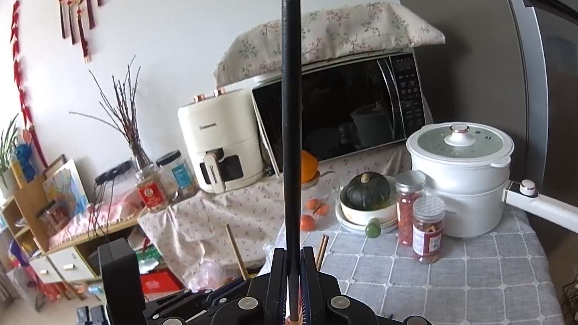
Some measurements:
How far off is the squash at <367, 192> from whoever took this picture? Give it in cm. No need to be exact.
Approx. 51 cm.

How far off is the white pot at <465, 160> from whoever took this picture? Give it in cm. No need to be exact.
Approx. 33 cm.

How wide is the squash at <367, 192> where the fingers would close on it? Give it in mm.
Approx. 108 mm.

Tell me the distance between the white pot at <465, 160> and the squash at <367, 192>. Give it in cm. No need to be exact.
Approx. 22 cm.

